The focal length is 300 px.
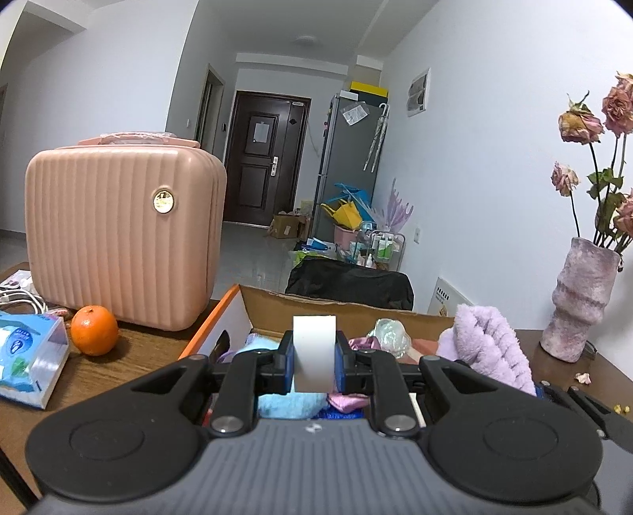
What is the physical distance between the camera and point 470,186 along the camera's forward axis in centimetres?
121.7

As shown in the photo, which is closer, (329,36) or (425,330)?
(425,330)

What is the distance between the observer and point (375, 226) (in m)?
2.240

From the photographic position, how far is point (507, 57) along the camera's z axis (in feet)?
2.761

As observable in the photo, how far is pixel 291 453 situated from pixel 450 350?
17.0 centimetres

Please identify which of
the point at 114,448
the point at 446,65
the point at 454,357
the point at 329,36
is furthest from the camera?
the point at 329,36

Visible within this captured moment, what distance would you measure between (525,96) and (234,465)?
1.306 m

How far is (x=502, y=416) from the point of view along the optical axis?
53 mm

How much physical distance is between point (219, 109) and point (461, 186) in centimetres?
338.1

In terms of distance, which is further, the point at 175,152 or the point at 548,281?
the point at 548,281

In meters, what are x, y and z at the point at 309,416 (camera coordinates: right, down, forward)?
(-0.004, 0.119, 0.212)

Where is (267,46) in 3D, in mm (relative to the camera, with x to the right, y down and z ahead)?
(-661, -3016, 3238)

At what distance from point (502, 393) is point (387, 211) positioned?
244.5cm

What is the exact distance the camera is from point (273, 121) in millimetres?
4147

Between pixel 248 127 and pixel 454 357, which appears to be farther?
pixel 248 127

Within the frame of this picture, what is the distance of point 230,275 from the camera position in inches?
102.66

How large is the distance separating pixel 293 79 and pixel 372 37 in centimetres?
177.8

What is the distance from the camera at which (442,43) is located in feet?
4.726

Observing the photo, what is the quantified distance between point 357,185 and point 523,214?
2.105 meters

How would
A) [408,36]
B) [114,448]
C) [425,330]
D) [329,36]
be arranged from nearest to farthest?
1. [114,448]
2. [425,330]
3. [408,36]
4. [329,36]

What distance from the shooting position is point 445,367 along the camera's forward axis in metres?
0.088

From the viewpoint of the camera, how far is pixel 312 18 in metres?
2.339

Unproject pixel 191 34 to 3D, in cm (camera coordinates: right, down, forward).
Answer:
(-112.1, -209.5, 189.9)
